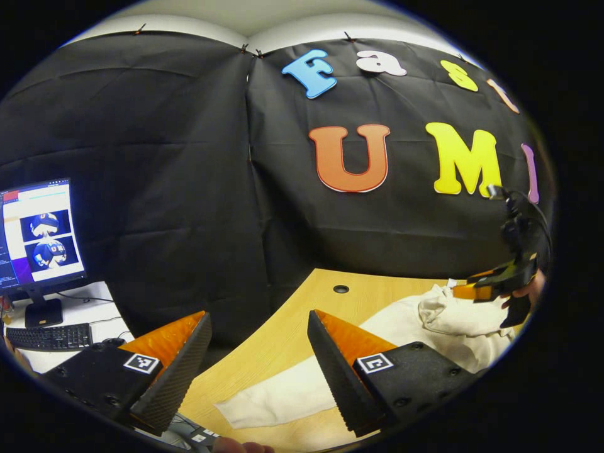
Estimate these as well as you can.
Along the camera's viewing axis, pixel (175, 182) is 55.6 cm out.
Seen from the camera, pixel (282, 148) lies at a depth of 73.0 cm.
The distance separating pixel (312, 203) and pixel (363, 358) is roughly 69.8 cm.
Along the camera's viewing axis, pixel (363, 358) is 7.1 cm out.
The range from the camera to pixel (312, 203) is 75.0 cm.
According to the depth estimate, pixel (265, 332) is 38.1 cm from the camera.
